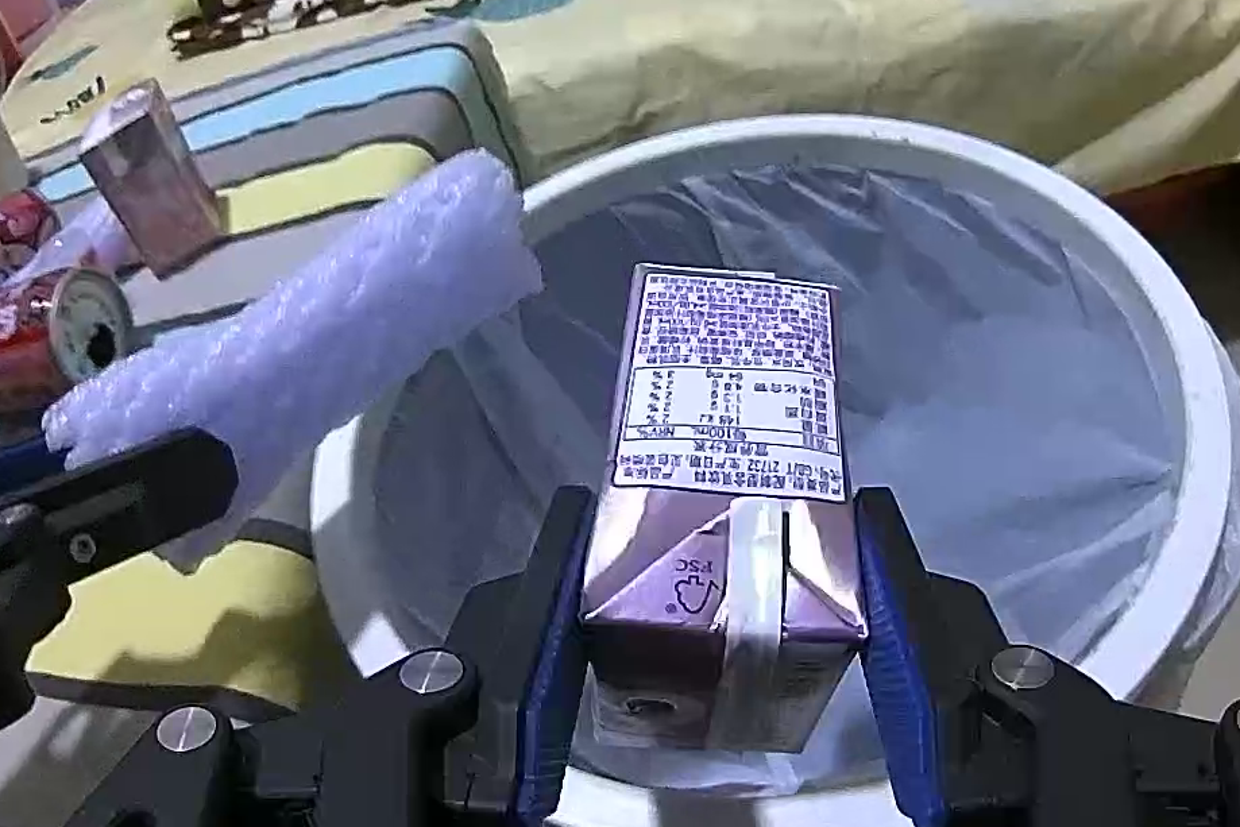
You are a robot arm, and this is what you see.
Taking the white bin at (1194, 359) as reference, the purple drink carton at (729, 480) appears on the left side in the photo.
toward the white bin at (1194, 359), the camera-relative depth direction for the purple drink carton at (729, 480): farther
